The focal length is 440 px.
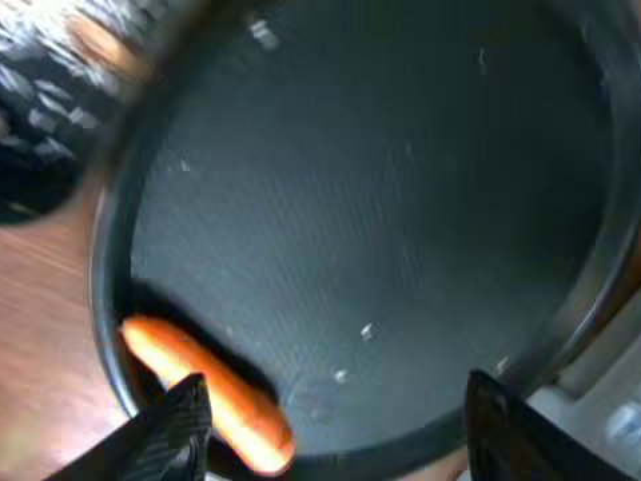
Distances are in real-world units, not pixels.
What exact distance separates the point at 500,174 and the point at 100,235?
0.221 m

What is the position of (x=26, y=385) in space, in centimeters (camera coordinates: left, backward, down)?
(14.3, -21.5, 7.0)

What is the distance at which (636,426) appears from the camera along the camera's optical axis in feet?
1.108

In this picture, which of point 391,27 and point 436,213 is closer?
point 391,27

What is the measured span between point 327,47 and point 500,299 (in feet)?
0.723

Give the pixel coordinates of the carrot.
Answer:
[212, 392]

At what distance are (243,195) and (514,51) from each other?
0.165 m

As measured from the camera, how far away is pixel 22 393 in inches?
8.50

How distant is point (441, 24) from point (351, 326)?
0.176 m

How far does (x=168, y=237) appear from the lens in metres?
0.206

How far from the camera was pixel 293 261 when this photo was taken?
0.236m

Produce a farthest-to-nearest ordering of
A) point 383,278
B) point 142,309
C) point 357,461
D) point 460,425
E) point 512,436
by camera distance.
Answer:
point 460,425 → point 357,461 → point 383,278 → point 142,309 → point 512,436

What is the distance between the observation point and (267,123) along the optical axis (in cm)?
20.0

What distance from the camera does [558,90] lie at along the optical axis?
0.252 metres

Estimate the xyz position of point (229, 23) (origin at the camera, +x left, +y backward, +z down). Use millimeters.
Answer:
(37, -176, -88)

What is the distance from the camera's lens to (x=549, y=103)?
0.254 m

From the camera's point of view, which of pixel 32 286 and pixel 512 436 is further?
pixel 32 286

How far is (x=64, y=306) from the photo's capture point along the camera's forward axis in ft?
0.673
